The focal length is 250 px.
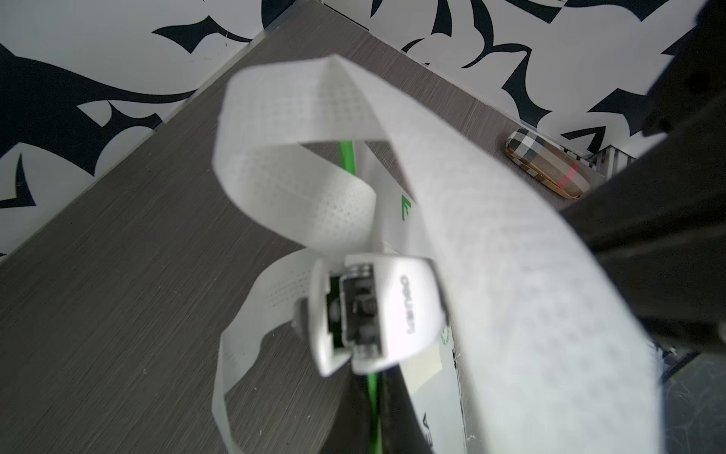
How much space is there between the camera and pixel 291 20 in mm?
519

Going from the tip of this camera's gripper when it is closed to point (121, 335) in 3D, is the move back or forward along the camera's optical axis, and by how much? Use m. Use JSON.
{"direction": "forward", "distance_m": 0.200}

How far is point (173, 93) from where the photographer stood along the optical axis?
40.5 cm

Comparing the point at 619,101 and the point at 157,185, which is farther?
the point at 619,101

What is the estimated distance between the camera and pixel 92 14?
0.940ft

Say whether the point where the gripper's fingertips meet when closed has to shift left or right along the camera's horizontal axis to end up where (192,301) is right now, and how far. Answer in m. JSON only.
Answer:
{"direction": "left", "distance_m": 0.225}

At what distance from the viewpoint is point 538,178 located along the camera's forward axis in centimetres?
47.0

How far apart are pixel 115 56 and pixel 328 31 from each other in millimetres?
357

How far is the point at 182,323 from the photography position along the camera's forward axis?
0.309m

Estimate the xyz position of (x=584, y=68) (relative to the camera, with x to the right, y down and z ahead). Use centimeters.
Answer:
(38.9, -25.5, 46.1)

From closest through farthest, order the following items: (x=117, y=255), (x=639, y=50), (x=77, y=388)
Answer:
(x=77, y=388)
(x=117, y=255)
(x=639, y=50)

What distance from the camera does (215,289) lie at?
1.075ft

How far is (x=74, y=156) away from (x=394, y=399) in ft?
1.590

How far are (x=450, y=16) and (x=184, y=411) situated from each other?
0.712m

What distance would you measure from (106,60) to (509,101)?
0.689 metres

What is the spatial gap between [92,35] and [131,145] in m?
0.137

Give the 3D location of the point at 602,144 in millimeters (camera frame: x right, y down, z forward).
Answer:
(501, -148, 546)

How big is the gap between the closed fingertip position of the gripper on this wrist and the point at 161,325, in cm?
33.6

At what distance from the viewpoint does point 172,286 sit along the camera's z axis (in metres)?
0.321

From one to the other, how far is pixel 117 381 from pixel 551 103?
2.654 feet

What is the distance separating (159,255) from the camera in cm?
33.0

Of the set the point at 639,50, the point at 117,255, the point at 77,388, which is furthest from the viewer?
the point at 639,50

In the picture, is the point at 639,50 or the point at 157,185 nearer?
the point at 157,185

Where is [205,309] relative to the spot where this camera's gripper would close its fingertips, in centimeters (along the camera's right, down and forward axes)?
(-20.7, 5.8, 22.3)

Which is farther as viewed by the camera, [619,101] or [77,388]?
[619,101]

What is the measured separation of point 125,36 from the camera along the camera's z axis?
32.1cm

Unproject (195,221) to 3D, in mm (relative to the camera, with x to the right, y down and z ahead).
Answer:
(-244, 4, 353)
